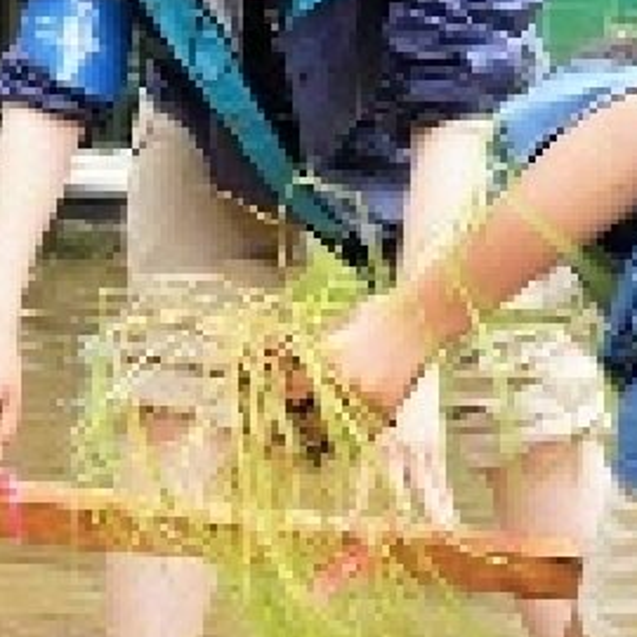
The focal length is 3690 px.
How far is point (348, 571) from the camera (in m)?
3.949
